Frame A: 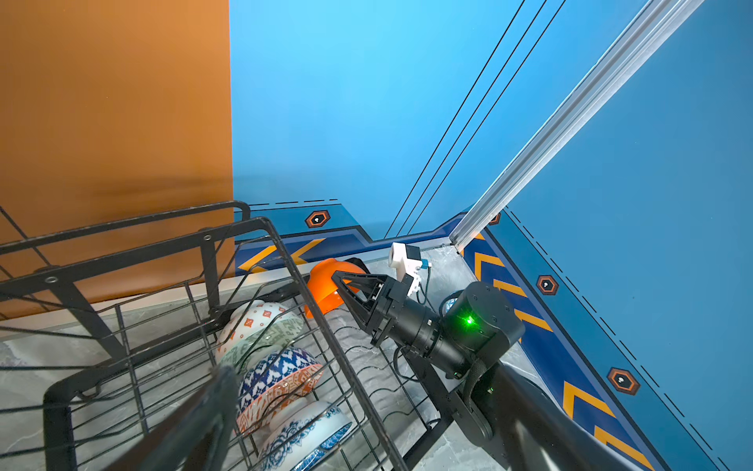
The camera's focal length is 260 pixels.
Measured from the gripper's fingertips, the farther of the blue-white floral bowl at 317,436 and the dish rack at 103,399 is the dish rack.
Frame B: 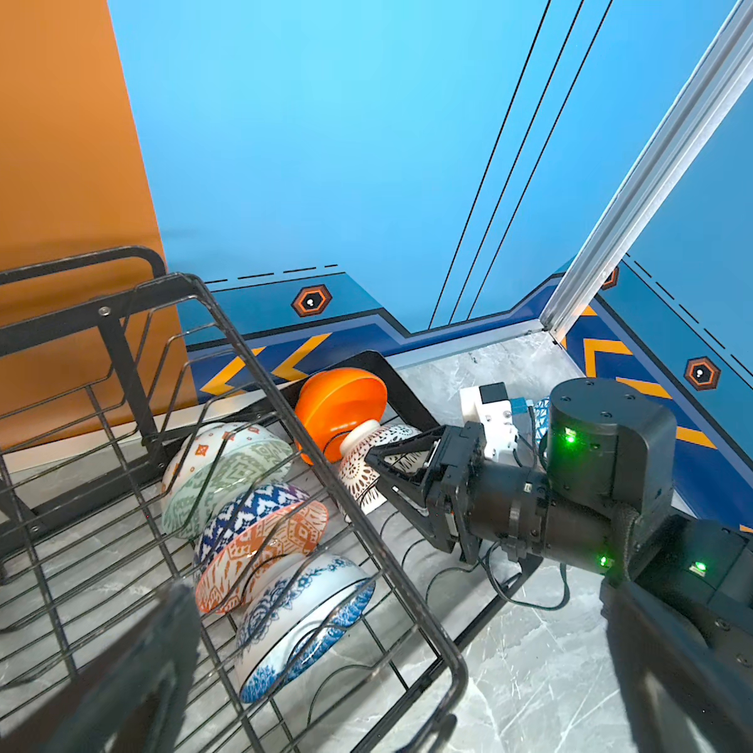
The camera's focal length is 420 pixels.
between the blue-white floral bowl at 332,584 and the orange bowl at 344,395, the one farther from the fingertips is the orange bowl.
